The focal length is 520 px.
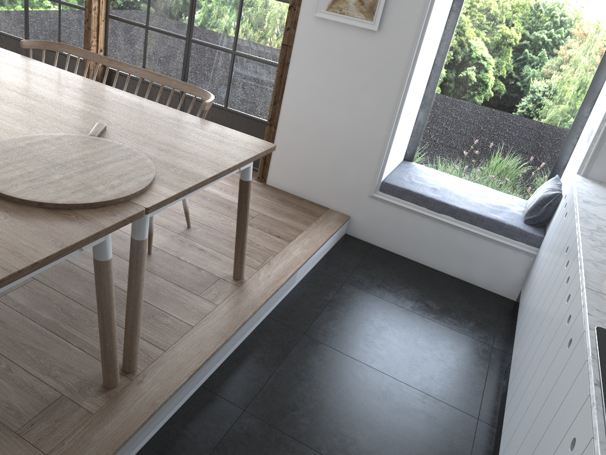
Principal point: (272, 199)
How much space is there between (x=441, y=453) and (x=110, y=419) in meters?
1.32

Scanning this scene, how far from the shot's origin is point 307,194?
3775 mm

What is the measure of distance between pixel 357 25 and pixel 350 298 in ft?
5.43

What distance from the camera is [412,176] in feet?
12.0

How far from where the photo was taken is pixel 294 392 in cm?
229

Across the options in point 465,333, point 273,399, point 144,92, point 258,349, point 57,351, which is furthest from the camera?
point 144,92

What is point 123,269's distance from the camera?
2.63 metres

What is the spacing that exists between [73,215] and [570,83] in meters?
3.16

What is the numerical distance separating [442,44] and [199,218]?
204 centimetres

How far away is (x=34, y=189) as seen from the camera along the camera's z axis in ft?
5.32

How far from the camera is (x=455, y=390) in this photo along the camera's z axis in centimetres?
249

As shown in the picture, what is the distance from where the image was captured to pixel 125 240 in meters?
2.88

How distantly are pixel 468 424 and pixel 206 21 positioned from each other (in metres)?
3.12

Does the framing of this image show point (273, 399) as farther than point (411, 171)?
No

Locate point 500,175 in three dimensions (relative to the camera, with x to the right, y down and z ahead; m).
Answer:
(1.61, -0.17, 3.70)

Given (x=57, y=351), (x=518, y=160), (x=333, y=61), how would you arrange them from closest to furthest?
(x=57, y=351) < (x=333, y=61) < (x=518, y=160)

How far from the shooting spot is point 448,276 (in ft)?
11.3

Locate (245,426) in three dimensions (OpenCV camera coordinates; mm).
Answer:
(-107, 903, 2080)

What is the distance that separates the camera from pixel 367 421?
87.2 inches

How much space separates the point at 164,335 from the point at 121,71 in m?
2.83

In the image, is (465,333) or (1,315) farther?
(465,333)

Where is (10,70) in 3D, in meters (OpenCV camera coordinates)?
(-1.39, -0.68, 2.76)

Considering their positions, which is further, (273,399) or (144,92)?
(144,92)
